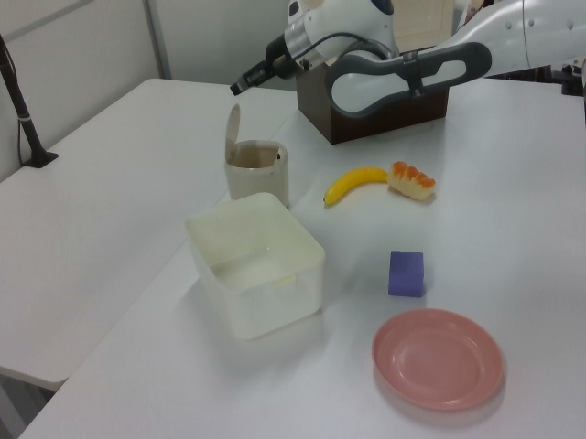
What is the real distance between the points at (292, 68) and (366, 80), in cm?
18.9
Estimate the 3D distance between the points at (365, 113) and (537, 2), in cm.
29.5
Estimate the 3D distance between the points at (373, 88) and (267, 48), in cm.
24.9
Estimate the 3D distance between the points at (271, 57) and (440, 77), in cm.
32.3
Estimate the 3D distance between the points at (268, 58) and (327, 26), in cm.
14.0
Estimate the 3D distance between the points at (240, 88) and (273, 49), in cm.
12.7
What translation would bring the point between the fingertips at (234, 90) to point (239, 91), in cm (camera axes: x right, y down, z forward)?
1.0, 0.7, -1.2
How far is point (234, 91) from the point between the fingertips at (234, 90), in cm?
1.8
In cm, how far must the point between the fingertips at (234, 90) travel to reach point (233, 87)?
1.9
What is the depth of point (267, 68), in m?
1.030
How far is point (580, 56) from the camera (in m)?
0.840
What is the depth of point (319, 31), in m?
0.944
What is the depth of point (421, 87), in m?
0.868
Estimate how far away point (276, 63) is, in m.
1.017
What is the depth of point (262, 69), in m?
1.038
